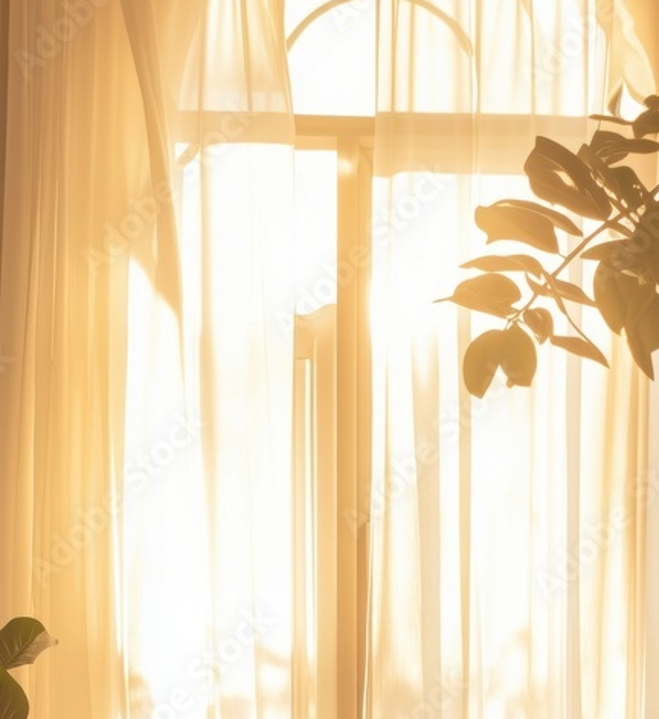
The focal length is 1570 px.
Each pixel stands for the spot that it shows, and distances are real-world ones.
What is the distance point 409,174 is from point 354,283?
12.3 inches

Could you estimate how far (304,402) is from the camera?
390cm

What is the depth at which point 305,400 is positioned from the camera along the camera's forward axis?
390 centimetres

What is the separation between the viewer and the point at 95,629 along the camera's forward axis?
359 centimetres

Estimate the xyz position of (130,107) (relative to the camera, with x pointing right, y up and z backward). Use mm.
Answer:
(-467, 591, -3831)

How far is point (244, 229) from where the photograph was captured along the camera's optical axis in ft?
12.3

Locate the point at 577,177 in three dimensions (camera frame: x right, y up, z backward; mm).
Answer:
(139, 101, -882)

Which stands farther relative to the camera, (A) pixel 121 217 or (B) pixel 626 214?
(A) pixel 121 217

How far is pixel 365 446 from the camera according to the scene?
3.85 metres

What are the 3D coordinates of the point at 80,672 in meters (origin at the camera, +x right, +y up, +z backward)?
(-0.57, -0.72, -3.61)

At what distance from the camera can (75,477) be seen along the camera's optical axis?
3668 millimetres

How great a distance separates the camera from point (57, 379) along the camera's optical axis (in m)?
3.70

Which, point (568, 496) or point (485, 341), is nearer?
point (485, 341)

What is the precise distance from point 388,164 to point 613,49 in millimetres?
610

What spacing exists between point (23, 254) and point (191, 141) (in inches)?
18.6

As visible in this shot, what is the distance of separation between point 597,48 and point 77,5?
48.7 inches

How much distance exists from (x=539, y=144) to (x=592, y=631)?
2.90 m

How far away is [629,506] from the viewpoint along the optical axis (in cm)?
365

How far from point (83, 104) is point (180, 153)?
251 mm

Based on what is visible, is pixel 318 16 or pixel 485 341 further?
pixel 318 16

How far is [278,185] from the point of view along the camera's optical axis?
12.4 ft
